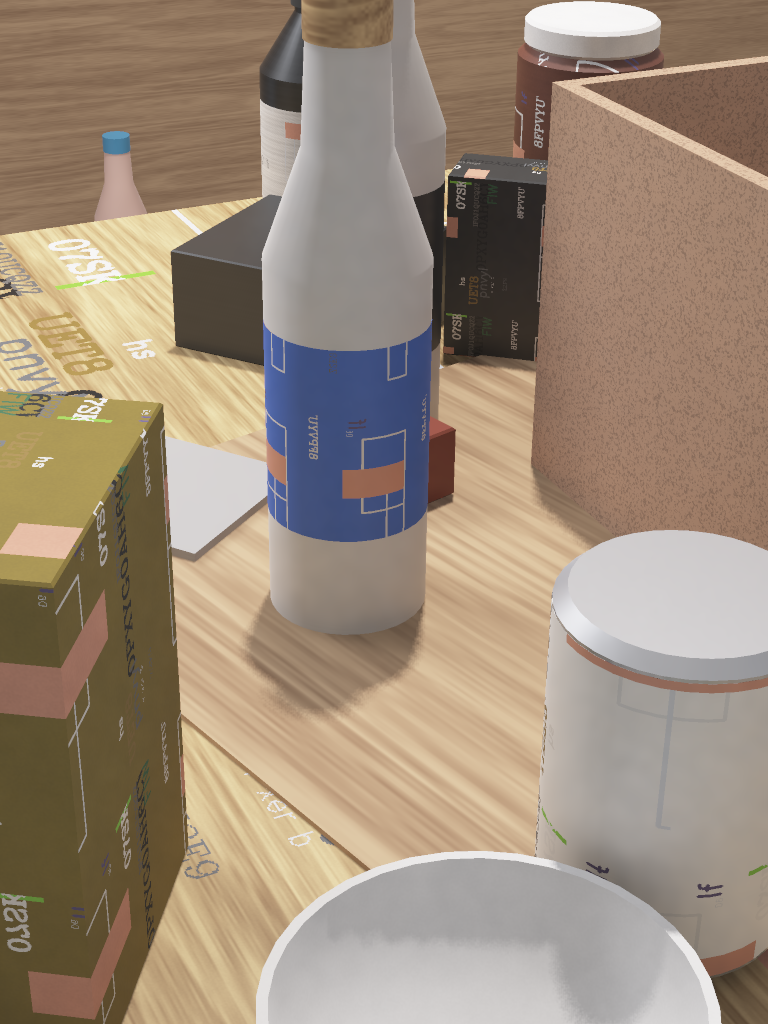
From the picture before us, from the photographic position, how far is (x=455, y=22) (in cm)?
334.4

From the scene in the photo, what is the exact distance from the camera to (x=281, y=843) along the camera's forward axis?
0.551 meters

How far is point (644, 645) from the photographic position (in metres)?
0.448

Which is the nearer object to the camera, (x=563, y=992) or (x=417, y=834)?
(x=563, y=992)

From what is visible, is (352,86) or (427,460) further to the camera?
(427,460)

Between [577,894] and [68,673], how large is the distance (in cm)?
15.6

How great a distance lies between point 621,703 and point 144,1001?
160 millimetres

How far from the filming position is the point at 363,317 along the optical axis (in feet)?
1.940

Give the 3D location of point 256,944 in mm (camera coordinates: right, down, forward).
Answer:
(-37, 126, 511)

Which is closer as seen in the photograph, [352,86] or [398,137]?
[352,86]

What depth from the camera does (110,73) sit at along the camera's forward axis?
3122 millimetres

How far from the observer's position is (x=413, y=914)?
18.84 inches

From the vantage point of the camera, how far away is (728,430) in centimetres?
62.8

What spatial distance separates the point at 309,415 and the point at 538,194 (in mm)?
267

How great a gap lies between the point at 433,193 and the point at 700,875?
36.4 centimetres

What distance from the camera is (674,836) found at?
46.6 cm

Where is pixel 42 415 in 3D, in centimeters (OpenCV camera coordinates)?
(-9.1, -2.6, 46.6)

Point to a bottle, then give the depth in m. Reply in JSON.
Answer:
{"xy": [347, 344], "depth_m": 0.595}
